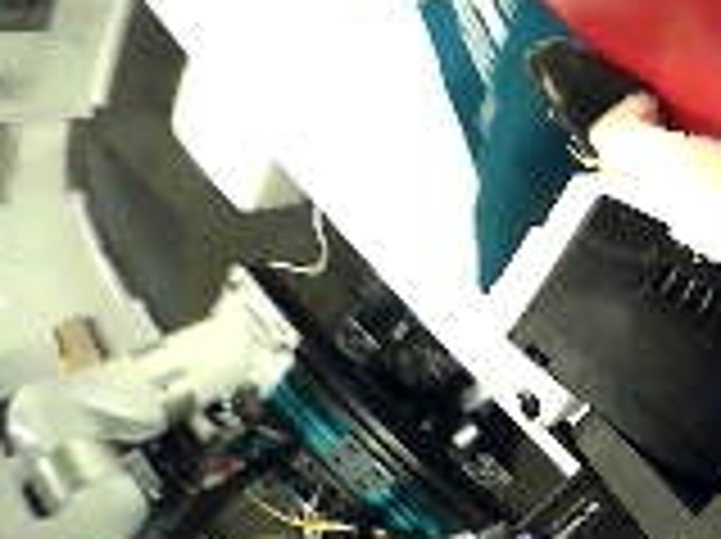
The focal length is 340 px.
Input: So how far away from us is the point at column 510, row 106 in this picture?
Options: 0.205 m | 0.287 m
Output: 0.205 m
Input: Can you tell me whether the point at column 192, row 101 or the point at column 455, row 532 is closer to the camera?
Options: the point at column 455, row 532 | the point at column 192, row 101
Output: the point at column 455, row 532
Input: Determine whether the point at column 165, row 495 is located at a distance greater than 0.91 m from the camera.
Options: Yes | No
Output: No
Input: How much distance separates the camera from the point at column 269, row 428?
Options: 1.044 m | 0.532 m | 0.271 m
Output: 0.532 m
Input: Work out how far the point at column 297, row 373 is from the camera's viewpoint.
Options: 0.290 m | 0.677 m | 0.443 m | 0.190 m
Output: 0.443 m
